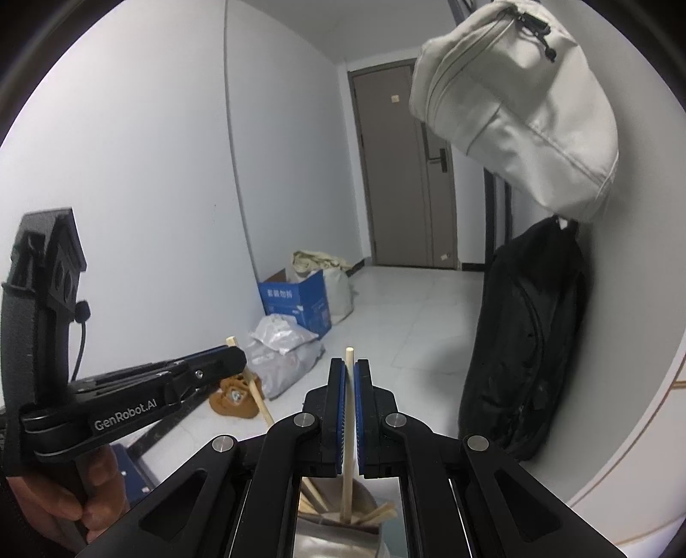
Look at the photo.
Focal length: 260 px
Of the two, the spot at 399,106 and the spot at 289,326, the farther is the spot at 399,106.
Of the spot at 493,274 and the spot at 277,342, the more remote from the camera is the spot at 277,342.
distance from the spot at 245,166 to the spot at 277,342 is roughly 94 cm
